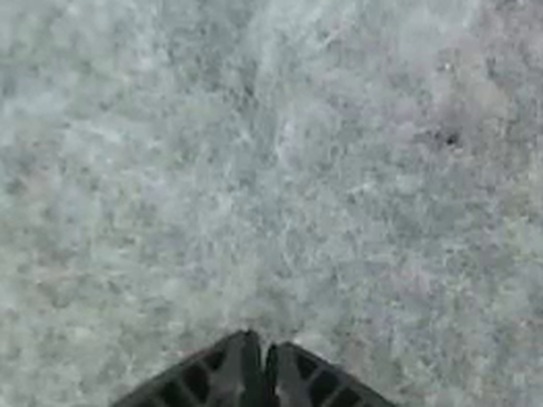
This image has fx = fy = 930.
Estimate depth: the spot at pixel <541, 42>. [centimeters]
Approx. 16 cm.

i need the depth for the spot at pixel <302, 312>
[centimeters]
Approx. 14 cm.

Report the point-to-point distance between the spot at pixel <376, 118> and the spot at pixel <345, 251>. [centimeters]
Approx. 2 cm.

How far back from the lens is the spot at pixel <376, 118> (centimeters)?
Approx. 15 cm.

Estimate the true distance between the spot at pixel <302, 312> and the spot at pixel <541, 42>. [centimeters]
Approx. 6 cm.

